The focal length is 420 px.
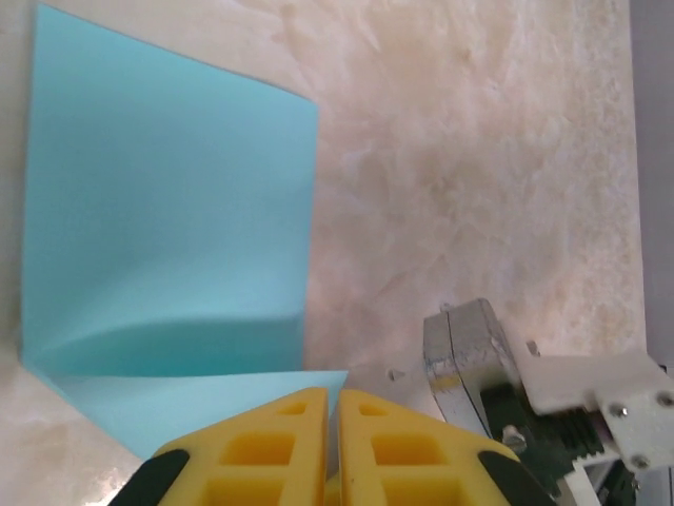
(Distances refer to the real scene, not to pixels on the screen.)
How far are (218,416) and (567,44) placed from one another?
0.41 m

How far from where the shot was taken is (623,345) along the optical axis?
48.0 cm

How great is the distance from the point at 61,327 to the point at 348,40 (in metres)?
0.16

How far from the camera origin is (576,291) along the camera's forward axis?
377 mm

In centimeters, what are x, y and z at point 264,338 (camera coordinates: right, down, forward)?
(-2.5, 3.2, 16.0)

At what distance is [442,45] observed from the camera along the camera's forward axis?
235mm

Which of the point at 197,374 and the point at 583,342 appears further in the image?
the point at 583,342

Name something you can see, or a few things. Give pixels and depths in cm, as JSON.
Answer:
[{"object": "desk", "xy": [474, 158], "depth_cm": 25.8}]

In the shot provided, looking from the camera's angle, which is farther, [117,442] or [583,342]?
[583,342]

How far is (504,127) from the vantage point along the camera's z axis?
0.930 ft

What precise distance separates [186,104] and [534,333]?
0.966ft

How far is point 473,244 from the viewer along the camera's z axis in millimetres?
258

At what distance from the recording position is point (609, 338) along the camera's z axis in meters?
0.44

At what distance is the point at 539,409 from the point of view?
10.7 cm

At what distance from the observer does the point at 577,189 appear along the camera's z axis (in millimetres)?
376

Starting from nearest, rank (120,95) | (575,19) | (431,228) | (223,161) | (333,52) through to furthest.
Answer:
(120,95)
(223,161)
(333,52)
(431,228)
(575,19)

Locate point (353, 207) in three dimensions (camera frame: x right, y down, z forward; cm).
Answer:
(1.1, -2.3, 19.0)

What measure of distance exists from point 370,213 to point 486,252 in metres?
0.11
